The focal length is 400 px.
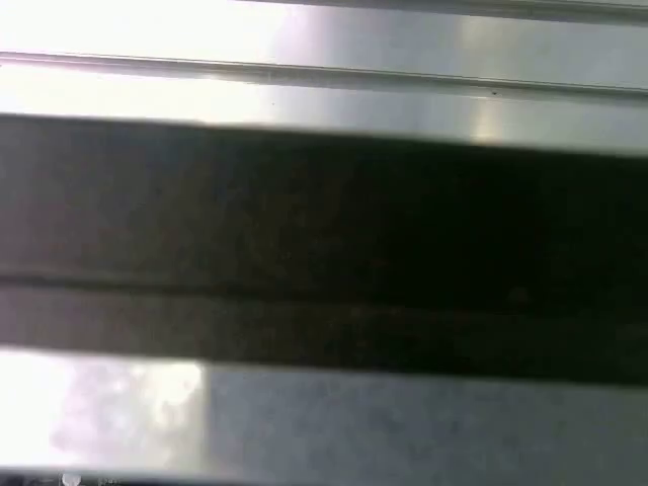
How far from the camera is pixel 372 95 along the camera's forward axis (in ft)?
0.64

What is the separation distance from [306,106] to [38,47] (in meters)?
0.13

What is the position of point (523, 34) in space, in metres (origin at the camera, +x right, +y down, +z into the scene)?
(0.098, -0.104, 0.194)

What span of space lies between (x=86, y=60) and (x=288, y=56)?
3.85 inches

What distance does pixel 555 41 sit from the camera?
19.4 centimetres

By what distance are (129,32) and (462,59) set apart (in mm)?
161

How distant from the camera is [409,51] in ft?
0.64

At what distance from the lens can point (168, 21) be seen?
0.19m

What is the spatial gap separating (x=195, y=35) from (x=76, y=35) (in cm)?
5.6

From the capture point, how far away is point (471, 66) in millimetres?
194

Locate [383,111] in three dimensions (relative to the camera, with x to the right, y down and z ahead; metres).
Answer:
(0.029, -0.067, 0.197)

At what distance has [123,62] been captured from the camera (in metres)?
0.19

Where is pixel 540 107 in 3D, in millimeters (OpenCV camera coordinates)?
(107, -69, 196)

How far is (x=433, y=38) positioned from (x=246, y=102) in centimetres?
9.7

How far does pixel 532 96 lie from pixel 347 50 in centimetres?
9.4

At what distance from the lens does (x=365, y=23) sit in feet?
0.64

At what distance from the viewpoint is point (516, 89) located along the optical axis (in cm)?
19.6

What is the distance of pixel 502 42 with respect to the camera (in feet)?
0.64
